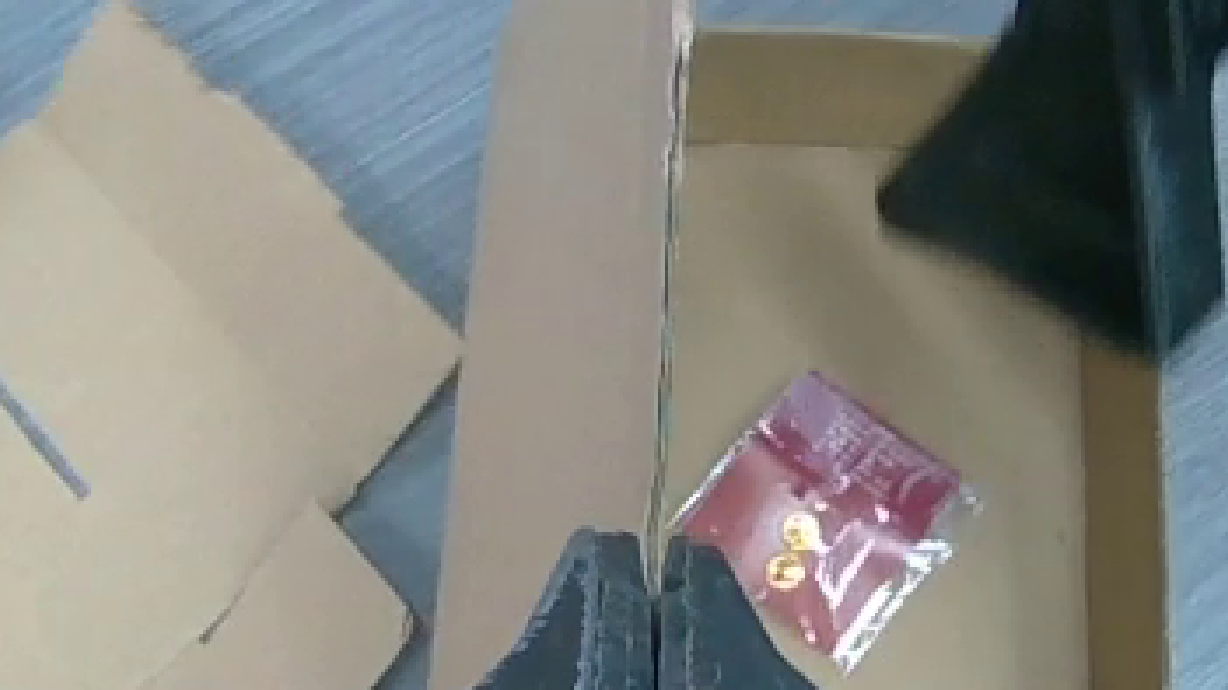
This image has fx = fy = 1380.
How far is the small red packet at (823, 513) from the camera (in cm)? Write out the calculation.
True span: about 7.0 cm
Edge pixels: (738, 442), (916, 590)
Span in pixels = sqrt((916 - 738)^2 + (590 - 442)^2) = 231 px
Distance from the camera = focal length * true span / span in pixels = 1380 * 7.0 / 231 = 41.8 cm
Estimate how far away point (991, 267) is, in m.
0.261
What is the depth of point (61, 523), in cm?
42.5
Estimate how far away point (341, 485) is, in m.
0.427
